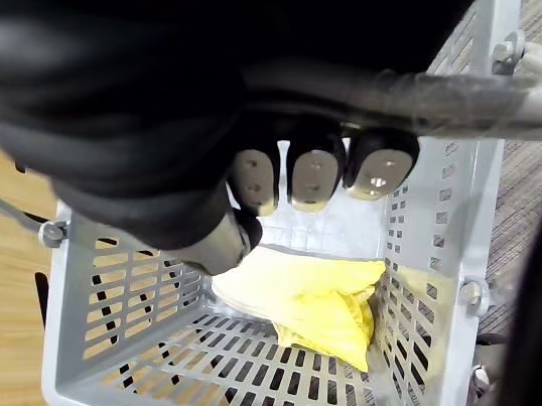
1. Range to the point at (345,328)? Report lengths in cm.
Around 31.0 cm.
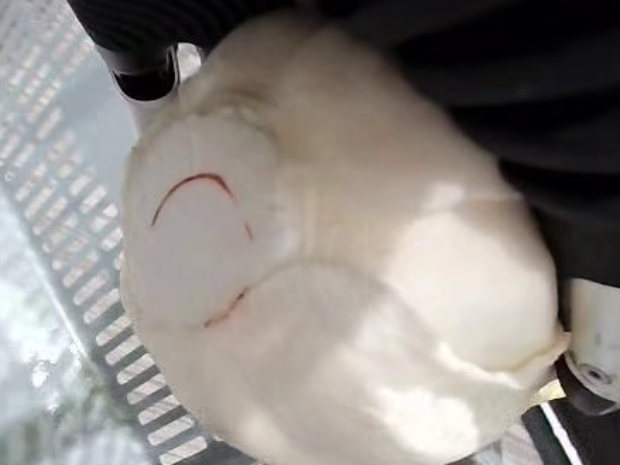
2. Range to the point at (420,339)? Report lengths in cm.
Around 6.7 cm.
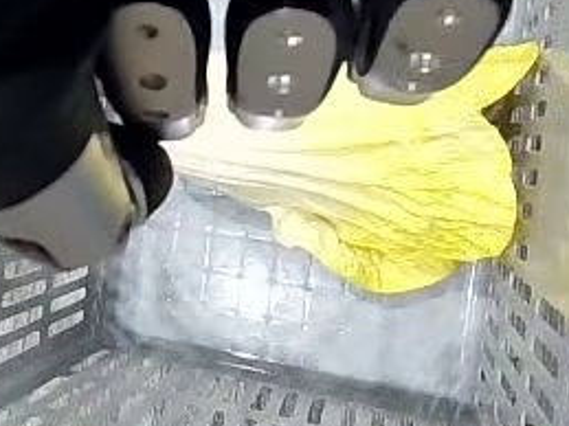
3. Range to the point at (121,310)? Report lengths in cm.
Around 39.1 cm.
